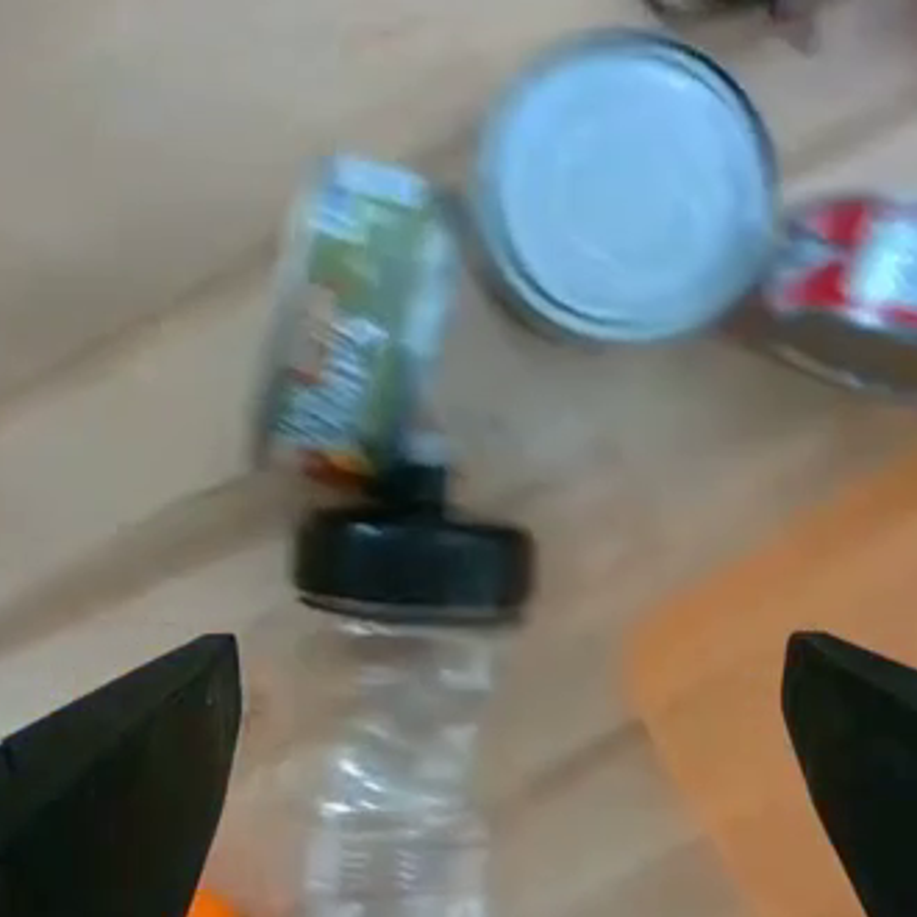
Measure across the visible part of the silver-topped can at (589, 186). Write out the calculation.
True span ≈ 8.6 cm
Opposite edges: (468, 186), (776, 186)
Apparent span = 776 − 468 = 308 px
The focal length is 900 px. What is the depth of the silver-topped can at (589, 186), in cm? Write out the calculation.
Distance = focal length × true span ÷ apparent span = 900 × 8.6 ÷ 308 = 25.1 cm
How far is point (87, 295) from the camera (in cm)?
27.4
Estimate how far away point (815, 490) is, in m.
0.293
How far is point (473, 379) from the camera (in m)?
0.284
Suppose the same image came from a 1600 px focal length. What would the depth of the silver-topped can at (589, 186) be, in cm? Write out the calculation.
Distance = focal length × true span ÷ apparent span = 1600 × 8.6 ÷ 308 = 44.7 cm
